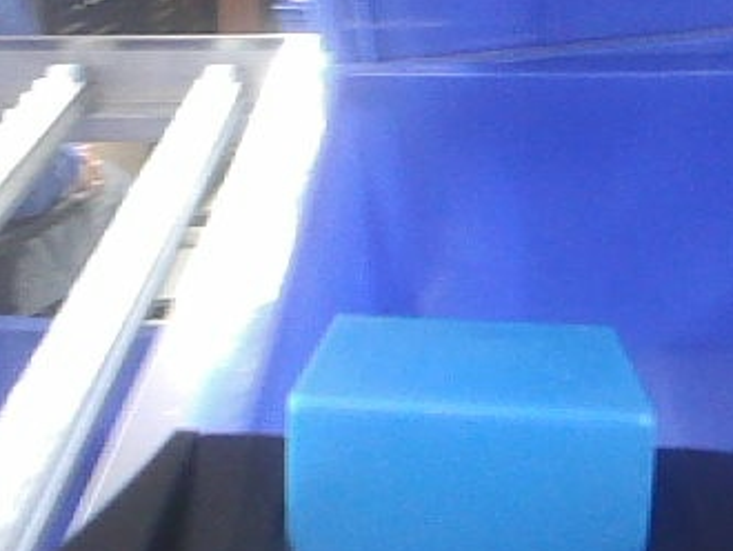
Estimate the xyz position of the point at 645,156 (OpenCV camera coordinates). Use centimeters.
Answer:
(14.6, -6.3, 57.2)

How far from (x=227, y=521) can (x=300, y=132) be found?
410 millimetres

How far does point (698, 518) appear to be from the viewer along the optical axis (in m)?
0.100

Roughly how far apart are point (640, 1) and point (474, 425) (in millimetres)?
492

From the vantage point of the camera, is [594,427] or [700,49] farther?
[700,49]

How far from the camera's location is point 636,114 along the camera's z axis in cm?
56.1

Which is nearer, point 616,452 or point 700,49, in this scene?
point 616,452

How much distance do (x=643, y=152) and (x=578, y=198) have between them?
0.042 m

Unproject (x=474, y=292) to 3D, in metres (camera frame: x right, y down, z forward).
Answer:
(0.061, 0.009, 0.618)

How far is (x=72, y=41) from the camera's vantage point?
3.439 ft

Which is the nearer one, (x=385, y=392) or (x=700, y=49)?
(x=385, y=392)

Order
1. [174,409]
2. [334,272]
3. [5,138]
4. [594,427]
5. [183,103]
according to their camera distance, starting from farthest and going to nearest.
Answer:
[183,103] > [5,138] > [334,272] > [174,409] > [594,427]

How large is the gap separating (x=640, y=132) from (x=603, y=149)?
21 mm

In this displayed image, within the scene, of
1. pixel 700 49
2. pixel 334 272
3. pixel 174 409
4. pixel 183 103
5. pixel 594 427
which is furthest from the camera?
pixel 183 103

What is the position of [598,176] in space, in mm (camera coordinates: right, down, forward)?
(123, -53, 579)

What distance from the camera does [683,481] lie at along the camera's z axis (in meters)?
0.105

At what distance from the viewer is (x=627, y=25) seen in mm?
558

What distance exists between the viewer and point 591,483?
101 mm

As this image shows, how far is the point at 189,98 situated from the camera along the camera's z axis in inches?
38.34

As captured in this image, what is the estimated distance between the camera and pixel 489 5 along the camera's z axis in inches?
21.95

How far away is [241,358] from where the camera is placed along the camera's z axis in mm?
343

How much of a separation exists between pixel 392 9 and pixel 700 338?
25.2 cm

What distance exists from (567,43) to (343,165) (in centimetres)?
13.5
